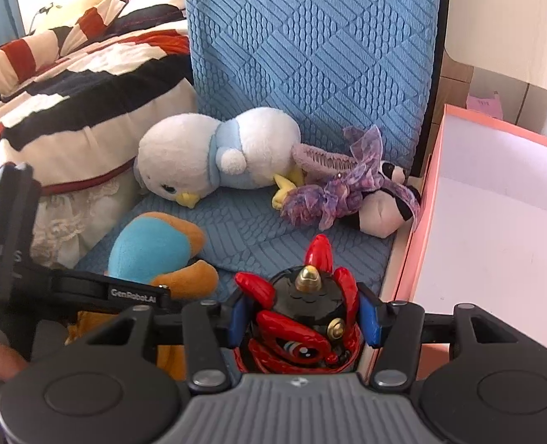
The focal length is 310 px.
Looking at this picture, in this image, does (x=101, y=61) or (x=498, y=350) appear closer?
(x=498, y=350)

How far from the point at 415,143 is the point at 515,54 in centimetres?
19.7

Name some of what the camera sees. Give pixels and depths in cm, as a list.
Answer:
- purple-ribboned panda plush (350, 195): 32.9 cm
- open pink box (504, 215): 34.6 cm
- blue backrest (312, 40): 33.9 cm
- blue cushion seat (253, 228): 39.8 cm

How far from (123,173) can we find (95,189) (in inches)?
2.36

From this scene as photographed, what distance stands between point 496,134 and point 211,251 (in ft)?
1.326

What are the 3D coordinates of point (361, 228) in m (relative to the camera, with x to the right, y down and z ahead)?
(0.100, 0.008, 0.343)

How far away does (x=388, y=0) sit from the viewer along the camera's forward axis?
262 mm

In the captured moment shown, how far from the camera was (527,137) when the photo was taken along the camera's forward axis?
0.296 m

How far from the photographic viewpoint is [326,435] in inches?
1.68

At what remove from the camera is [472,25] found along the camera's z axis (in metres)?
0.271

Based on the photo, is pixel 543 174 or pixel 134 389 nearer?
pixel 134 389

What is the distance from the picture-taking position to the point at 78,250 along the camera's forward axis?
1.208 feet

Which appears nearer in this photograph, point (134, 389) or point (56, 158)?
point (134, 389)

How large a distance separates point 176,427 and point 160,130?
38.3cm

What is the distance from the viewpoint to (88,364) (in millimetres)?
57

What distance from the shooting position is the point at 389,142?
0.371m

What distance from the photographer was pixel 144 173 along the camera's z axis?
38.2 centimetres

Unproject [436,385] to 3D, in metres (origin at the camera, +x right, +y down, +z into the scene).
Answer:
(0.033, 0.034, 0.050)
